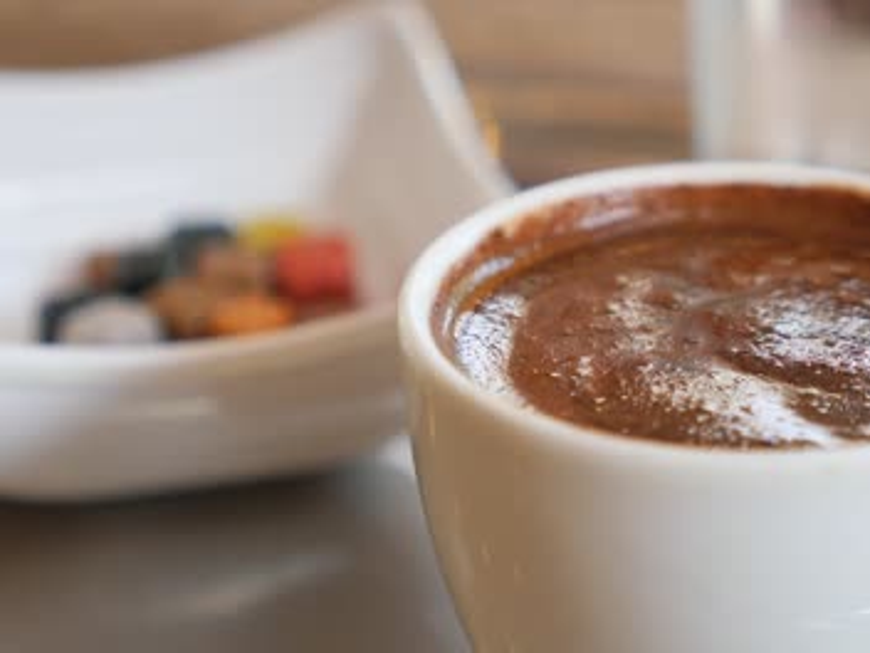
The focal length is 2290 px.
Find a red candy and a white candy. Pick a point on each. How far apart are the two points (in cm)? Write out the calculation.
Red candy: pixel (315, 268), depth: about 34.6 cm
White candy: pixel (109, 322), depth: about 33.4 cm
Difference across the image: about 3.0 cm
Depth difference = 34.6 - 33.4 = 1.2 cm
Total distance = sqrt(difference across the image^2 + depth difference^2) = sqrt(3.0^2 + 1.2^2) = 3.2 cm
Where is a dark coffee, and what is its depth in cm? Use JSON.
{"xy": [745, 315], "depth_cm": 25.0}
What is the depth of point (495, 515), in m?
0.231
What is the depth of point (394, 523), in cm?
28.5
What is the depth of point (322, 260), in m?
0.346
